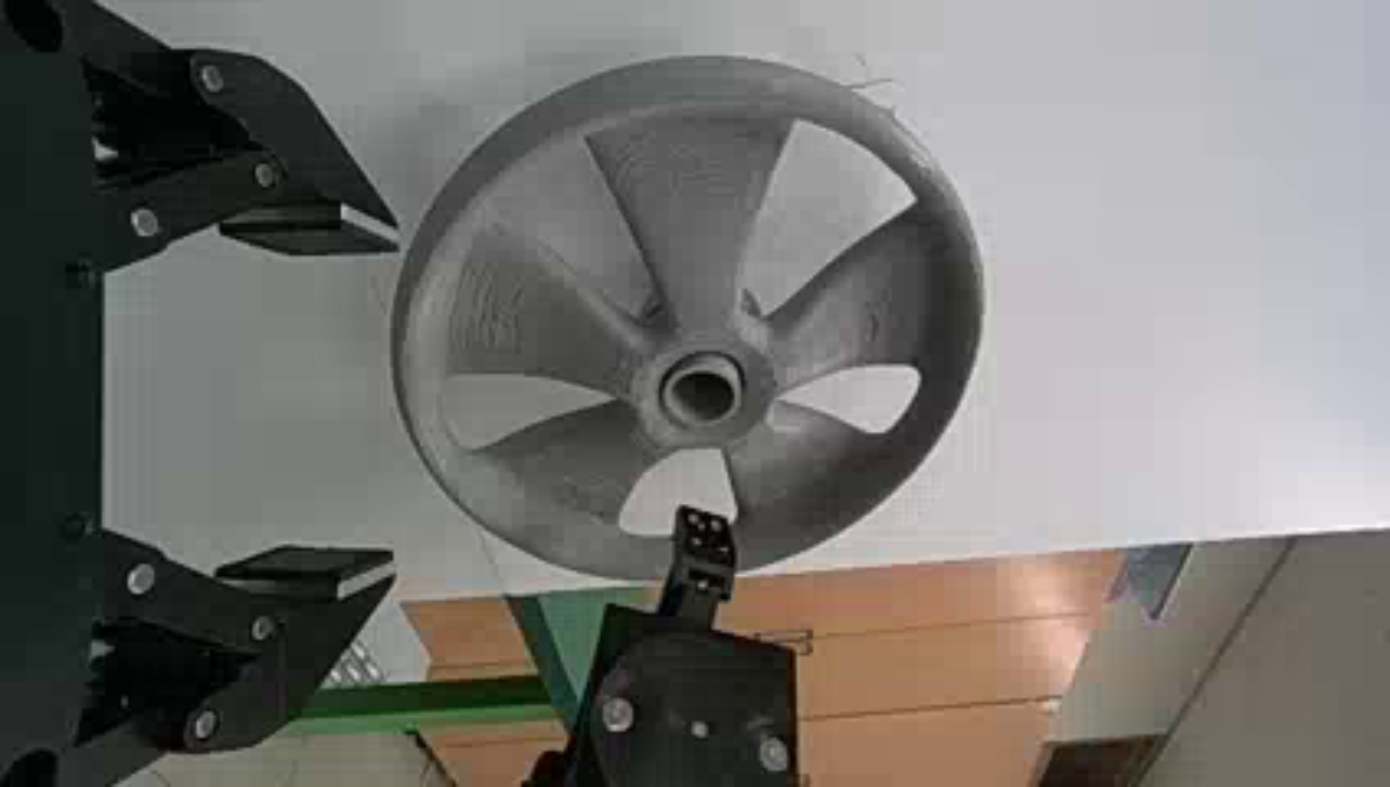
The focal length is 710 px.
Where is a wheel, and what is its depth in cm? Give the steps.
Pixel: (696, 214)
Edges: (395, 319), (981, 319)
Size in pixels = 981 − 395 = 586 px
Physical size ≈ 26.4 cm
Depth = focal length × physical size ÷ size in pixels = 710 × 26.4 ÷ 586 = 32.0 cm
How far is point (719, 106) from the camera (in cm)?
26.5
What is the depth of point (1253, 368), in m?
0.472
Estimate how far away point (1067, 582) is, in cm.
141.4
